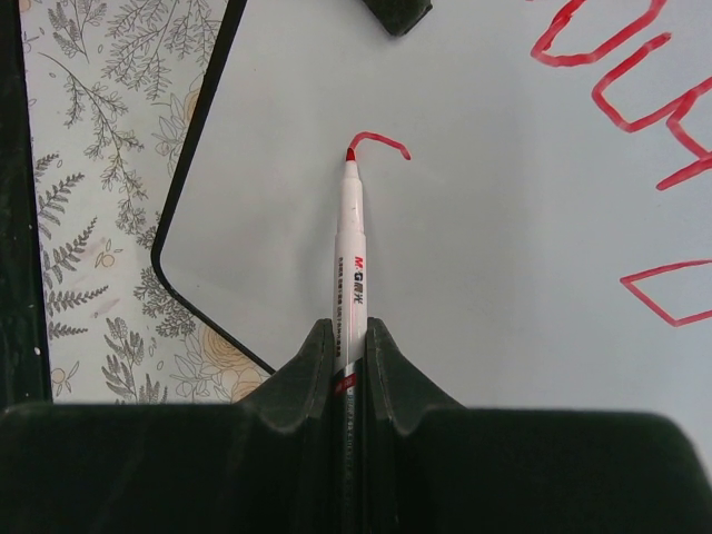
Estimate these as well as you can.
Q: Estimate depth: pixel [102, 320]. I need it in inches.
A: Maybe 10.3 inches.
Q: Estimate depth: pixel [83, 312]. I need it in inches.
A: Maybe 10.2 inches.
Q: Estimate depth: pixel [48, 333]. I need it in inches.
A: Maybe 10.1 inches.
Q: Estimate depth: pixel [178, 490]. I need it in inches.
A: Maybe 1.1 inches.
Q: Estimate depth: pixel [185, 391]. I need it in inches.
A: Maybe 10.4 inches.
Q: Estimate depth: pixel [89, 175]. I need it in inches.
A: Maybe 10.6 inches.
